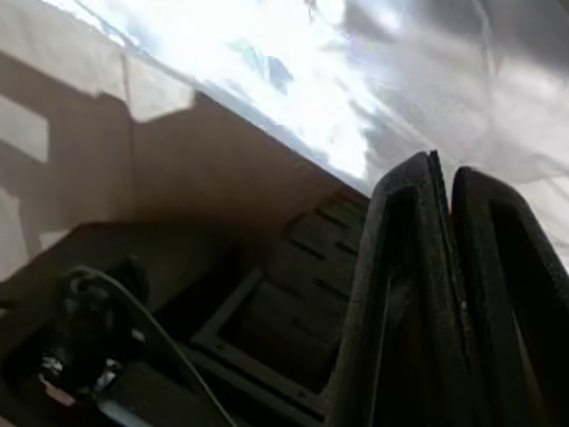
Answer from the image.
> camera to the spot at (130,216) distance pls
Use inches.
Maybe 30 inches.
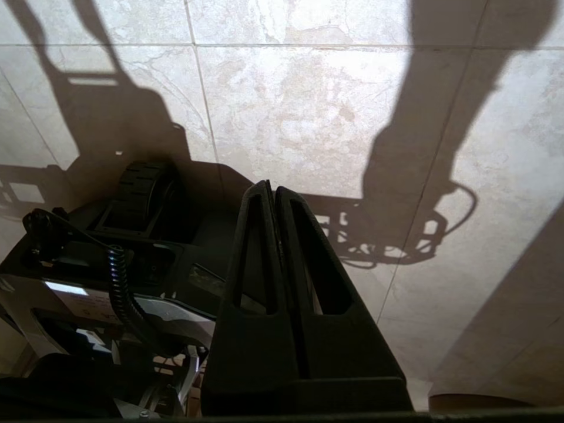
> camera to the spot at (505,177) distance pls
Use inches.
Maybe 21 inches.
